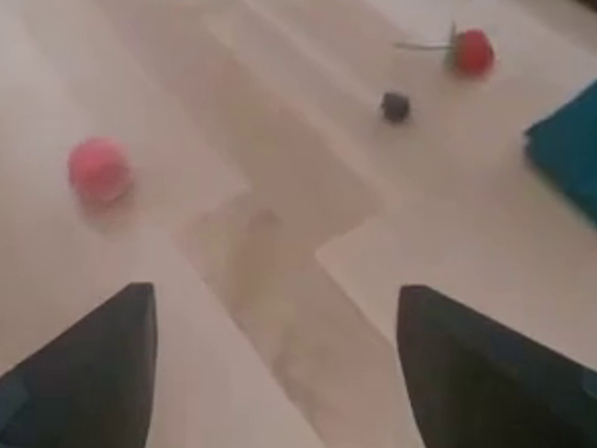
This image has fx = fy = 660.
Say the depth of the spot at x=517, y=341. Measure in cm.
~8.7cm
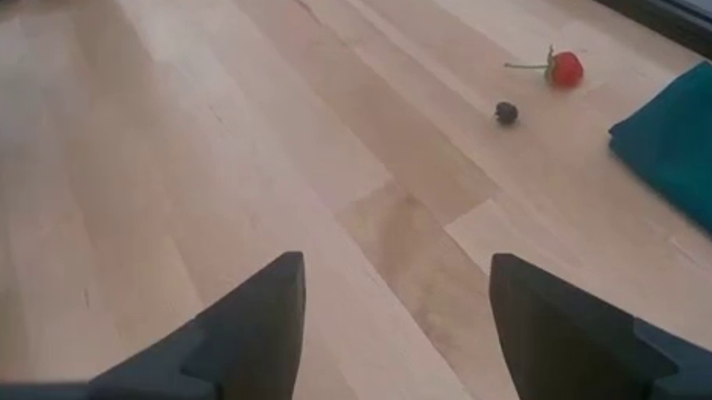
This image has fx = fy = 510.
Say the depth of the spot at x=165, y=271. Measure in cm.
~30.7cm
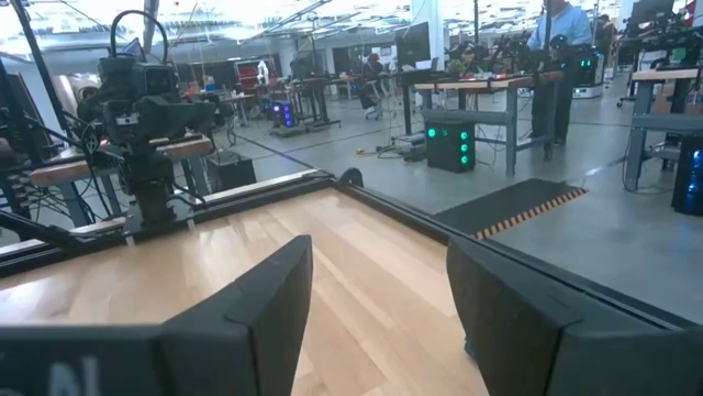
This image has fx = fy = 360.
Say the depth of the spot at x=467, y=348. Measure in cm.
~31.8cm
